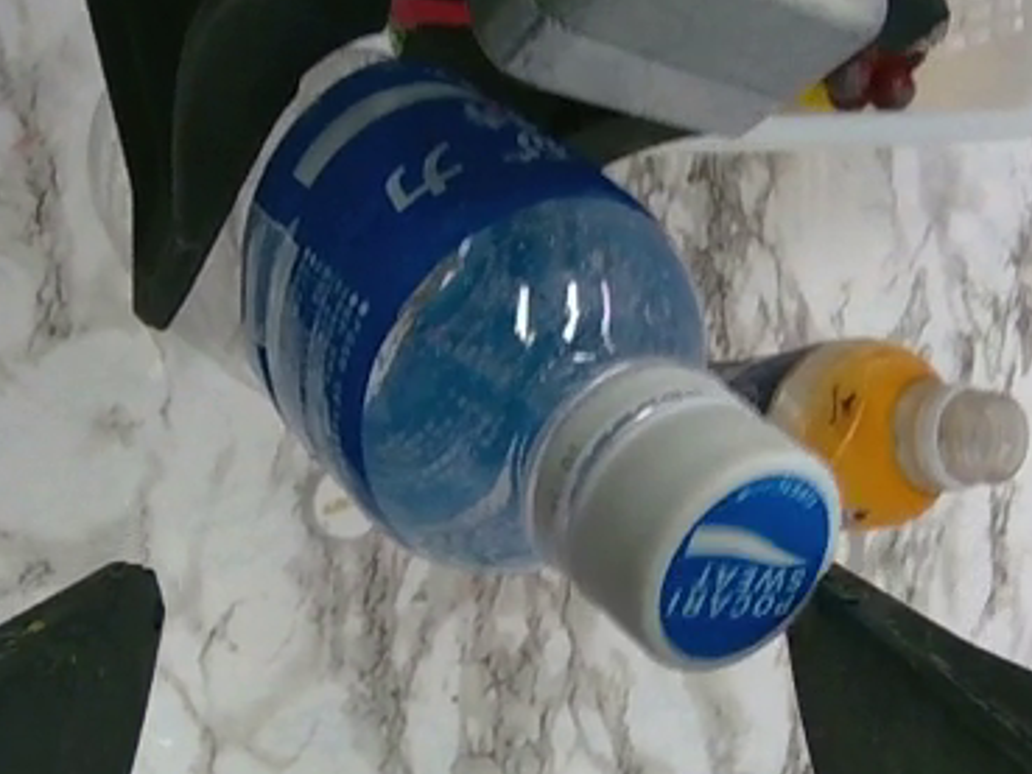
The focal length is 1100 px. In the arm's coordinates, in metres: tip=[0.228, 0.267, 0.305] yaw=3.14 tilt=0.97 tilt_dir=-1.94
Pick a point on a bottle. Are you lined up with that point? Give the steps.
Bottle: at (904, 437)
Spot straight below the gripper: (466, 586)
Error right in the image: about 0.188 m
Error up in the image: about 0.021 m
Image right, in the arm's axes = (cos(yaw), sin(yaw)) = (cos(3.14), sin(3.14)) = (-1.000, 0.002)
Image up, in the arm's axes = (-sin(yaw), cos(yaw)) = (-0.002, -1.000)
Move = error right * image right + error up * image up = 0.188 * (-1.000, 0.002) + 0.021 * (-0.002, -1.000) = (-0.188, -0.021) m
New position = tip + move = (0.228, 0.267) + (-0.188, -0.021) = (0.040, 0.246) m
Length of the move = sqrt((-0.188)^2 + (-0.021)^2) = 0.189 m
Lined up (within 0.02 m)? 0.189 >= 0.02, so no
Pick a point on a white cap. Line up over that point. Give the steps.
White cap: at (692, 521)
Spot straight below the gripper: (466, 586)
Error right in the image: about 0.008 m
Error up in the image: about 0.011 m
Image right, in the arm's axes = (cos(yaw), sin(yaw)) = (cos(3.14), sin(3.14)) = (-1.000, 0.002)
Image up, in the arm's axes = (-sin(yaw), cos(yaw)) = (-0.002, -1.000)
Move = error right * image right + error up * image up = 0.008 * (-1.000, 0.002) + 0.011 * (-0.002, -1.000) = (-0.008, -0.011) m
New position = tip + move = (0.228, 0.267) + (-0.008, -0.011) = (0.220, 0.256) m
Length of the move = sqrt((-0.008)^2 + (-0.011)^2) = 0.014 m
Already lined up (within 0.02 m)? 0.014 < 0.02, so yes
